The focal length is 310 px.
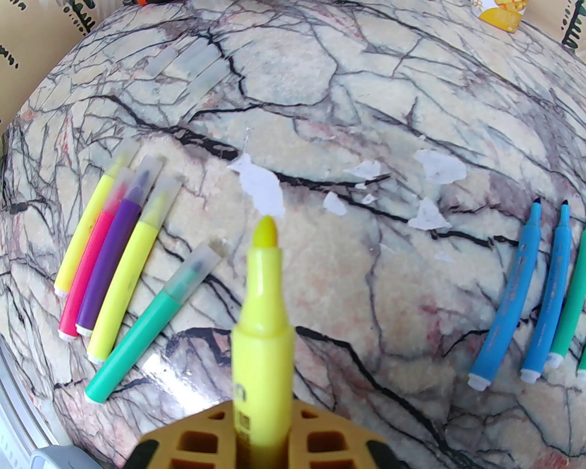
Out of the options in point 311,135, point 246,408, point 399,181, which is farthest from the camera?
point 311,135

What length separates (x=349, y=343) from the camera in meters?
0.14

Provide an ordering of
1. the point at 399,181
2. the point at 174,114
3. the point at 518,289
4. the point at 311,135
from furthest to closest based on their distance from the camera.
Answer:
the point at 174,114 > the point at 311,135 > the point at 399,181 > the point at 518,289

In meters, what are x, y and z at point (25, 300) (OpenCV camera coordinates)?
(-0.217, 0.057, 0.209)

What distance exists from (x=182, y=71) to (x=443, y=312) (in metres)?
0.28

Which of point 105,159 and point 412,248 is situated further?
point 105,159

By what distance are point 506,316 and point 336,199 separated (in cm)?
11.9

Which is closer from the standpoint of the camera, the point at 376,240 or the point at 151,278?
the point at 376,240

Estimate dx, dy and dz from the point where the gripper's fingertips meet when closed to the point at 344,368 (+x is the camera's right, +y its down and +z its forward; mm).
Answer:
(38, 17, 51)

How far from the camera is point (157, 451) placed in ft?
0.18

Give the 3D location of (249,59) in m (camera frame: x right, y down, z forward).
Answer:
(-0.012, -0.153, 0.232)

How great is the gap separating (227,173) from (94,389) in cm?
16.7

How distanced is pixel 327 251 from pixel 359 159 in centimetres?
6.1

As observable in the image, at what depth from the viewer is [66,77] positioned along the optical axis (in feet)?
1.09

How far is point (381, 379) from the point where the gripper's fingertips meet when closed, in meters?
0.07

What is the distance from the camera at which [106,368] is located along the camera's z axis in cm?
15.7

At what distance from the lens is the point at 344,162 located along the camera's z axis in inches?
7.01

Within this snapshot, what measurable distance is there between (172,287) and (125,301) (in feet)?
0.13

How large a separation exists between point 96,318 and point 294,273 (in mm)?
130

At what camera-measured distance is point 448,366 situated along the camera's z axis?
0.13 metres

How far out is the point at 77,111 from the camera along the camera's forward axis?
280mm

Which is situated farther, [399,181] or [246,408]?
[399,181]

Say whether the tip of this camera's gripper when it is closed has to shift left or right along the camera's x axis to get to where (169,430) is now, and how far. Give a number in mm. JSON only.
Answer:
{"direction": "left", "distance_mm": 26}

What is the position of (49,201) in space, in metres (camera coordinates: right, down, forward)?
(-0.206, -0.035, 0.239)

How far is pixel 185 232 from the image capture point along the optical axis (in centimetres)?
18.8

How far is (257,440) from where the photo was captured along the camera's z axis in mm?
63

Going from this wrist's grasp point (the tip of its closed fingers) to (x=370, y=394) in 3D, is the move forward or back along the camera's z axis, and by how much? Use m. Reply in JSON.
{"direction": "forward", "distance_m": 0.043}
